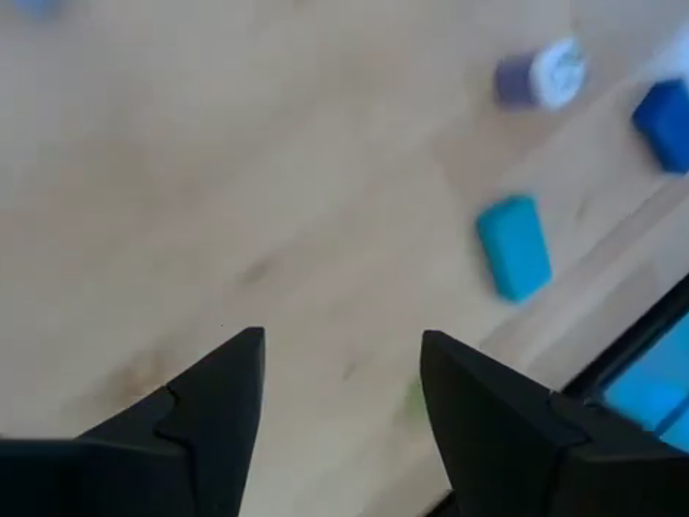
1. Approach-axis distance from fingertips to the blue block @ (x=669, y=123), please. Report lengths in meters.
Something like 0.241 m.
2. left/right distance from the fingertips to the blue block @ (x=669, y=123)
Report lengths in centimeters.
24.6 cm to the right, roughly.
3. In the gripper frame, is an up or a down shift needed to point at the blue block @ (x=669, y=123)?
Go up.
